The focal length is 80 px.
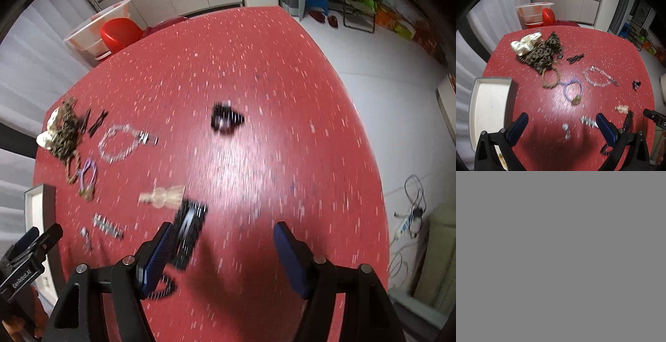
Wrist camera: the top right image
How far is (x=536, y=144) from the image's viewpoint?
0.485 feet

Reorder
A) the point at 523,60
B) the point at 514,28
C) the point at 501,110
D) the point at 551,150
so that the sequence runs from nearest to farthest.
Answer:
the point at 551,150, the point at 501,110, the point at 523,60, the point at 514,28

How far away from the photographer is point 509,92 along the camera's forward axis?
0.503 feet

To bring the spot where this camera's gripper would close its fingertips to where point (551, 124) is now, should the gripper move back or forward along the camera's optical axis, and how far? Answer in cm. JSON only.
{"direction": "forward", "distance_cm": 3.3}

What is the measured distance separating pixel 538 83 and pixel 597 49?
0.739 feet

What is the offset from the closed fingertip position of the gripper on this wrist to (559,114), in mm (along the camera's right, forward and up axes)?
(-4, 41, -19)

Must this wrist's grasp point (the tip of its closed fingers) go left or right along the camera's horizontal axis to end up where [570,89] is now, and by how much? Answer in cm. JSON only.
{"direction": "right", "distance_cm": 2.0}

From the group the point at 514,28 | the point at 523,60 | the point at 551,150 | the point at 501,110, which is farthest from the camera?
the point at 514,28

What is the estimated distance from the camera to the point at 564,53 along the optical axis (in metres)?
0.225

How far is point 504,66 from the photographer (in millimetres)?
216

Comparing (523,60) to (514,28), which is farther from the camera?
(514,28)

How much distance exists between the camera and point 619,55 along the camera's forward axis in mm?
234

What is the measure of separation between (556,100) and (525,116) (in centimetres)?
9.2

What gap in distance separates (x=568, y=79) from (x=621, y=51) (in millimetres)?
275

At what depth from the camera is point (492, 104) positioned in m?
0.171

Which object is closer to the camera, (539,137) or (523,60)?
(539,137)

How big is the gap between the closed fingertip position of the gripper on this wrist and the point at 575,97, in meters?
0.064

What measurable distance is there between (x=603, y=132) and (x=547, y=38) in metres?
0.323

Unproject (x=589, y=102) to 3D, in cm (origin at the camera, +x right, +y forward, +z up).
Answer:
(6.5, 18.0, -2.8)

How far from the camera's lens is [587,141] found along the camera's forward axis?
150 millimetres

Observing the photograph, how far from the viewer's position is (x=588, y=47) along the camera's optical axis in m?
0.237

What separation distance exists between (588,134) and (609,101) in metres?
0.096

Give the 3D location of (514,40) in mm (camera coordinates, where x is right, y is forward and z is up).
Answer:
(-208, 264, 221)

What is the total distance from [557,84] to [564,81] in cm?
1.9

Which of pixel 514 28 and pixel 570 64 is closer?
pixel 570 64

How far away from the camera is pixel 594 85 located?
7.57 inches

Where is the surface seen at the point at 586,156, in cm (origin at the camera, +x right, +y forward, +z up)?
(5.9, 13.7, -15.7)
